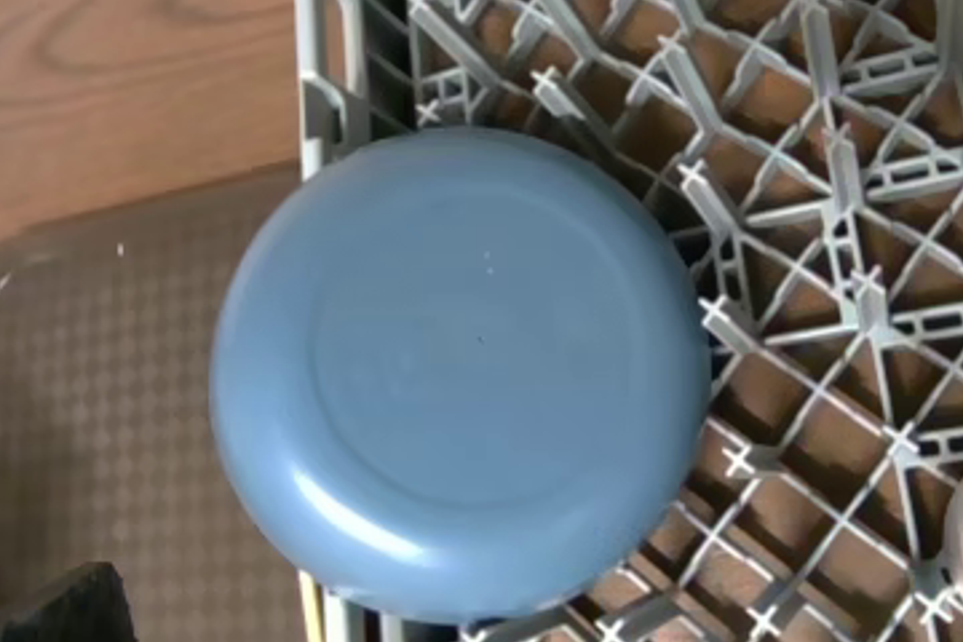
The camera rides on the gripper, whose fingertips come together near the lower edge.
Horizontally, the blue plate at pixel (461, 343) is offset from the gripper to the left.
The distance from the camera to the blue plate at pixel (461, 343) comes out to 0.309 meters.
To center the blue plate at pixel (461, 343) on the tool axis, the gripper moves 0.045 meters left and 0.066 meters down.
